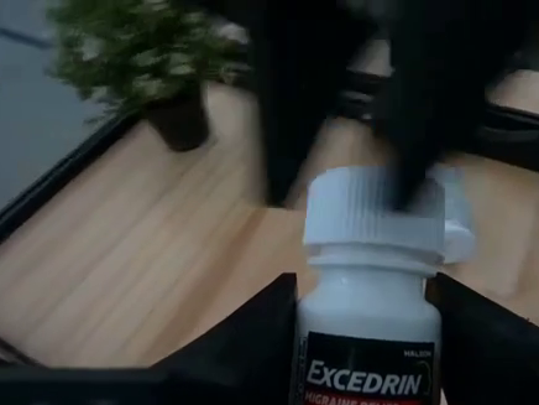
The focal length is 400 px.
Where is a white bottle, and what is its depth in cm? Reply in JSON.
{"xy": [369, 322], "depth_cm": 8.0}
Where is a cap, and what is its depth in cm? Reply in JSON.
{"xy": [352, 217], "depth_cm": 8.8}
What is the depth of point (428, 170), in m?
0.07
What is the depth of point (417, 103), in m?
0.07
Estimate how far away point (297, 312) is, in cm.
8.9
